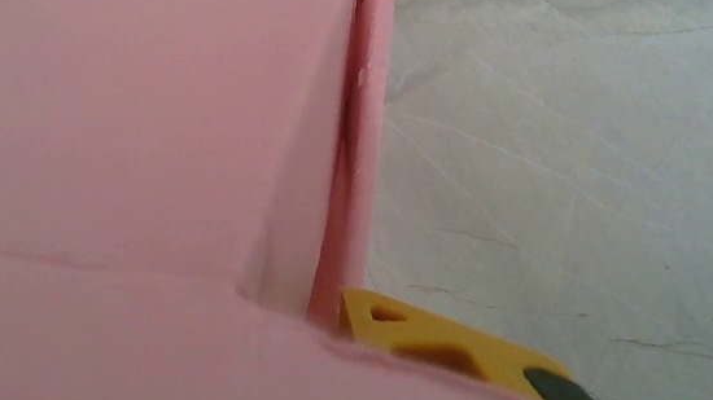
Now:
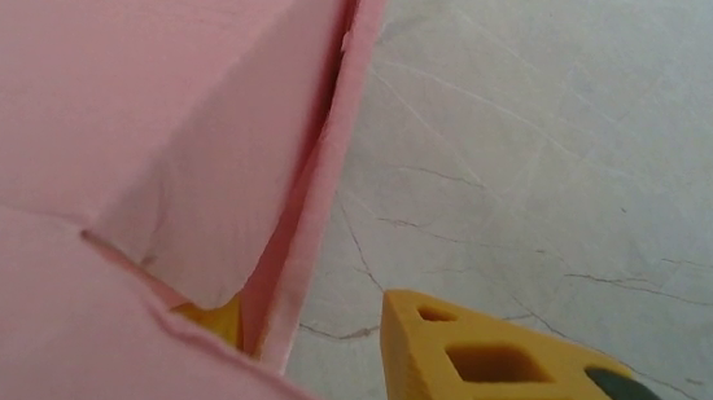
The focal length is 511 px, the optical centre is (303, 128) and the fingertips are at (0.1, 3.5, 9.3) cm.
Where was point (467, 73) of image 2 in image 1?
[491, 125]
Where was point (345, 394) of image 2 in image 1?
out of view
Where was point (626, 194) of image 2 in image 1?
[668, 249]
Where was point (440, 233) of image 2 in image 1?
[474, 299]
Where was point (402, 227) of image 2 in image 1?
[435, 293]
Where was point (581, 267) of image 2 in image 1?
[626, 331]
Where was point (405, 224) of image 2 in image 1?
[437, 290]
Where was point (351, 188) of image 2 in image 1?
[378, 253]
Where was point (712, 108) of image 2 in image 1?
out of view
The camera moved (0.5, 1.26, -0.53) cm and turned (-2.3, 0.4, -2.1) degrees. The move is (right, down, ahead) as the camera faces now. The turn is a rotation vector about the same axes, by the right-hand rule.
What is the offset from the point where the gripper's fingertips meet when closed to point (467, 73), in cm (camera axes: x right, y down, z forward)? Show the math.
Match in image 1: (491, 125)
Lens distortion: small
Corrected for the turn = (491, 125) rotated by (2.3, -0.4, 2.1) degrees = (487, 111)
Disparity in y = 111 - 73 = 38 px
Pixels from centre = 111 - 128 = -17 px
Depth = (focal length * move down - pixels from centre * move ahead) / disparity = (511 * 1.26 - (-17) * (-0.53)) / 38 = (643.86 - 9.01) / 38 = 634.85 / 38 = 16.7 cm
Right of the camera = (x - centre x) * depth / focal length = (467 - 303) * 16.7 / 511 = 5.4 cm
Down from the camera = (y - centre y) * depth / focal length = (73 - 128) * 16.7 / 511 = -1.8 cm
Offset = (right, down, depth) - fingertips = (5.4, -1.8, 16.7) - (0.1, 3.5, 9.3) = (5.3, -5.3, 7.4) cm
Between the fingers? no
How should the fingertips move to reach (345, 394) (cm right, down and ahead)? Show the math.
Match in image 1: out of view, so can't triangulate
Depth by eye ~ 12.9 cm
Right of the camera = (x - centre x) * depth / focal length = (345 - 303) * 12.9 / 511 = 1.1 cm
Down from the camera = (y - centre y) * depth / focal length = (394 - 128) * 12.9 / 511 = 6.7 cm
Offset = (right, down, depth) - fingertips = (1.1, 6.7, 12.9) - (0.1, 3.5, 9.3) = (1.0, 3.2, 3.6) cm
Between the fingers? no
